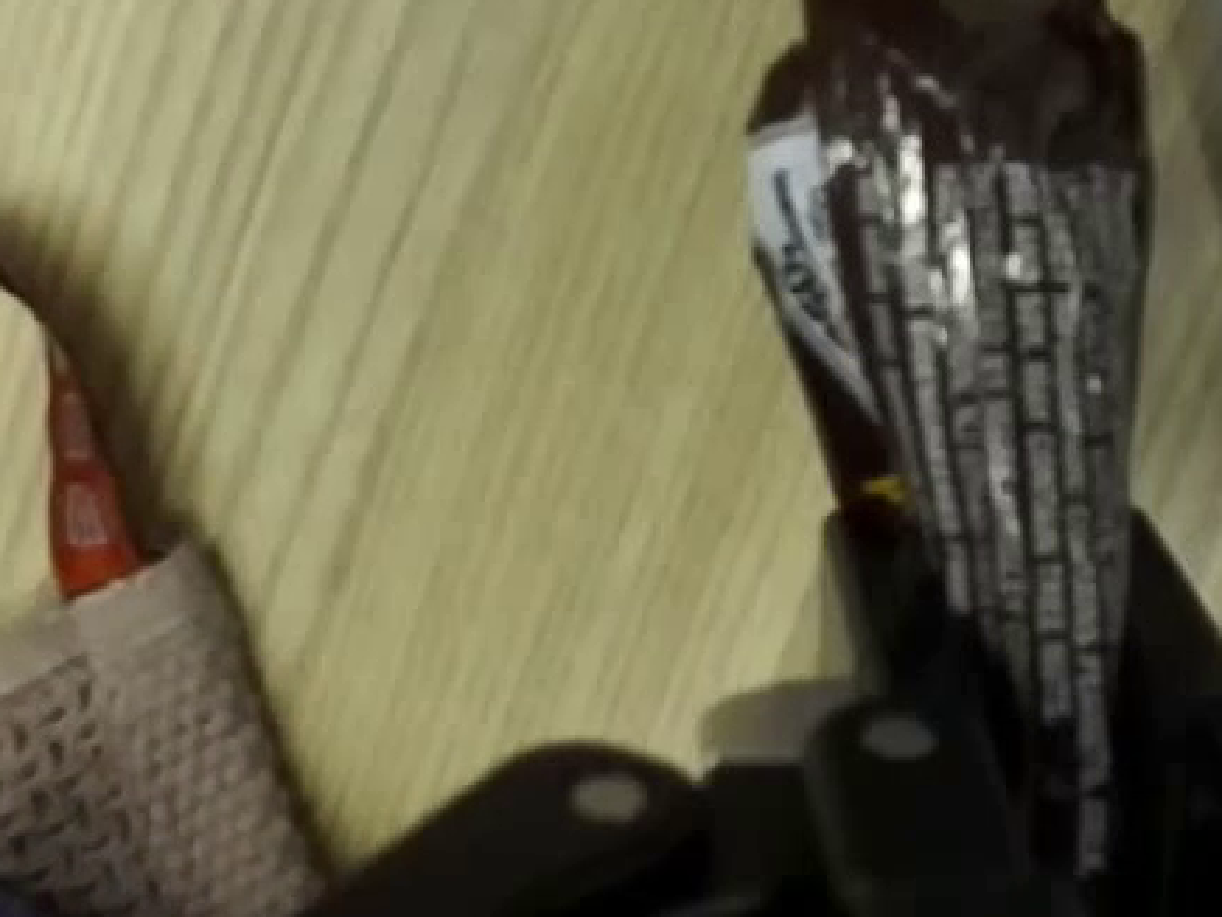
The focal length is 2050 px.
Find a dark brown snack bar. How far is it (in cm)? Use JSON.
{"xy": [945, 116], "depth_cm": 13.8}
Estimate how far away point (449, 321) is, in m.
0.214
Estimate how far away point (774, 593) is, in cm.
21.5
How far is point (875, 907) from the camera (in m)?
0.104
